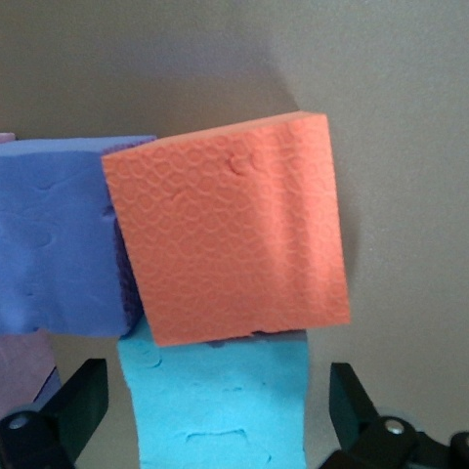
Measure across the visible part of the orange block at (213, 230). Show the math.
Actual span: about 5.8 cm
Edge pixels: (126, 242), (338, 215)
Apparent span = sqrt((338 - 126)^2 + (242 - 215)^2) = 214 px
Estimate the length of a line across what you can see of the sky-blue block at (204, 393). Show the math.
Actual span: about 5.6 cm
Edge pixels: (132, 393), (305, 393)
Apparent span = 305 - 132 = 173 px
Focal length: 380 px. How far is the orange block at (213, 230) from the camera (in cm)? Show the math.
Distance = focal length * actual span / apparent span = 380 * 5.8 / 214 = 10.3 cm
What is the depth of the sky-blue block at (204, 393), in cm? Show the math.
Distance = focal length * actual span / apparent span = 380 * 5.6 / 173 = 12.3 cm
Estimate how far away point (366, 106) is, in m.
0.147
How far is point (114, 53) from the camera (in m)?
0.146
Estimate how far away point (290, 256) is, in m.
0.103
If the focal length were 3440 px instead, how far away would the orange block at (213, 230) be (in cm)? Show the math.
Distance = focal length * actual span / apparent span = 3440 * 5.8 / 214 = 93.2 cm
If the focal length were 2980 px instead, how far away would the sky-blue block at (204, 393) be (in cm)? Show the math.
Distance = focal length * actual span / apparent span = 2980 * 5.6 / 173 = 96.5 cm
